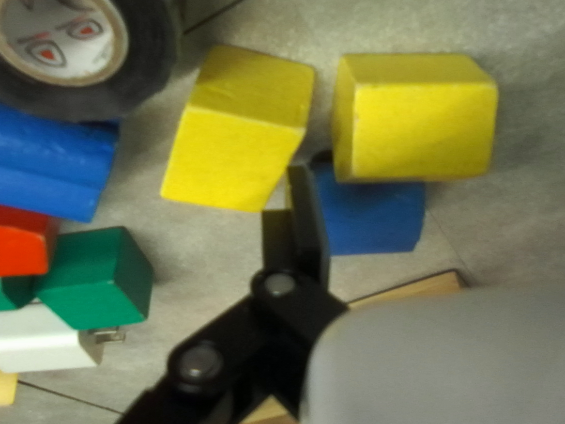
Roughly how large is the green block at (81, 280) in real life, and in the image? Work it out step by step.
True size ≈ 5.1 cm
Opposite edges: (37, 287), (152, 271)
Size in pixels = sqrt((152 - 37)^2 + (287 - 271)^2) = 116 px
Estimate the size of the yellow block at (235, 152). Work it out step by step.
True size ≈ 4.9 cm
Opposite edges: (220, 207), (262, 54)
Size in pixels = sqrt((262 - 220)^2 + (207 - 54)^2) = 159 px
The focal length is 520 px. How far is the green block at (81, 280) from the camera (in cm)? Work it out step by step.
Depth = focal length * true size / size in pixels = 520 * 5.1 / 116 = 22.9 cm
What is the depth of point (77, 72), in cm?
12.6
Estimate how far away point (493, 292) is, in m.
0.082
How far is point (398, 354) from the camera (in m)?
0.073
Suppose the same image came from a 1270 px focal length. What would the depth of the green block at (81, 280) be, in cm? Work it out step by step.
Depth = focal length * true size / size in pixels = 1270 * 5.1 / 116 = 55.8 cm
